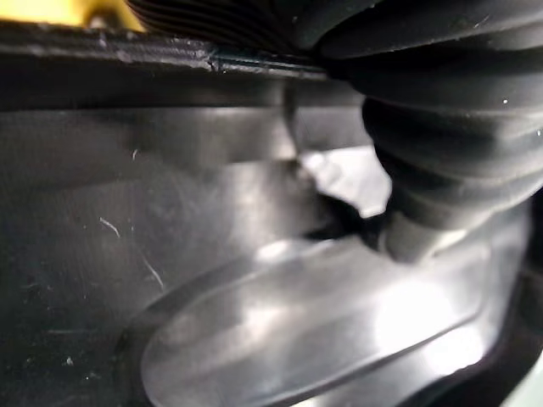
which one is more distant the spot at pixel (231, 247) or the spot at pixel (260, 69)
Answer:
The spot at pixel (231, 247).
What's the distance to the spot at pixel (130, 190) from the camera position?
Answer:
About 0.074 m.
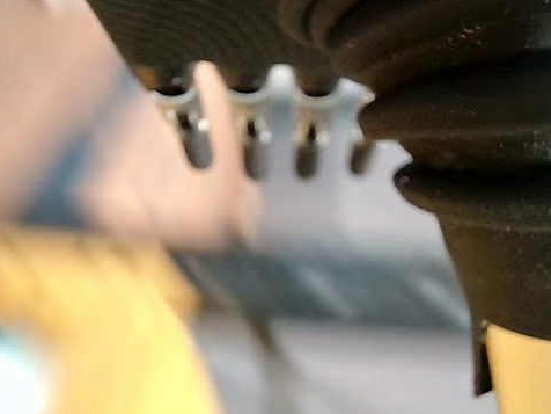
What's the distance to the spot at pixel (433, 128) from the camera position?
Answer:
About 0.066 m.
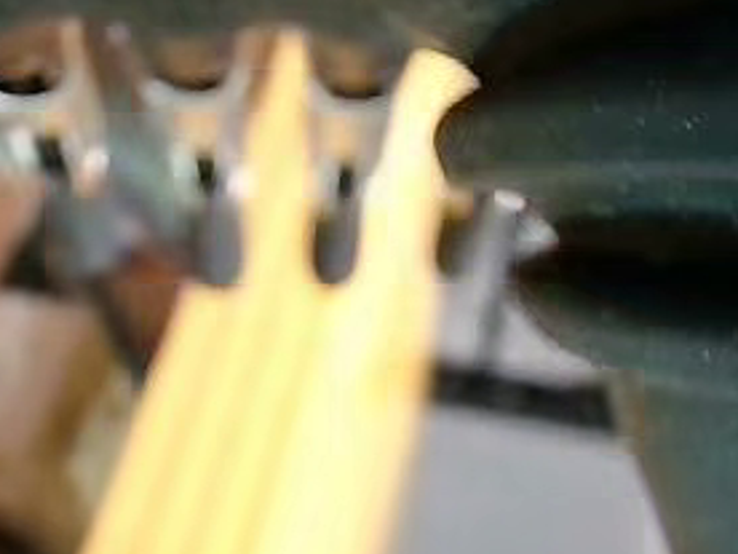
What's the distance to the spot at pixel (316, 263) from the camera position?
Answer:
About 0.154 m.
